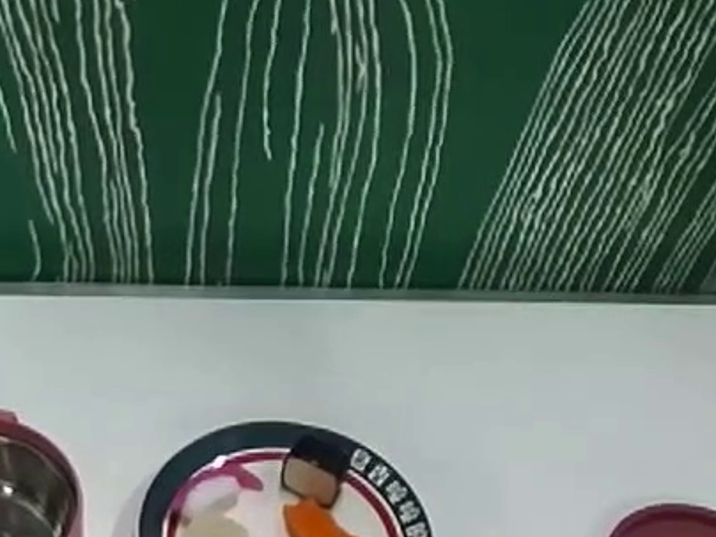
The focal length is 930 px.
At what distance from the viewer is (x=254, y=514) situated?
2.030 ft

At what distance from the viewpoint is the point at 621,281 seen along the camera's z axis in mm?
941

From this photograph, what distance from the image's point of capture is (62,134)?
0.721 meters

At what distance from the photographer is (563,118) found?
2.618 ft

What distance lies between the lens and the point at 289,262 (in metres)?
0.850

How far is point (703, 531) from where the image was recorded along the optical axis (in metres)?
0.683

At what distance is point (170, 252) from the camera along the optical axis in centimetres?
81.9
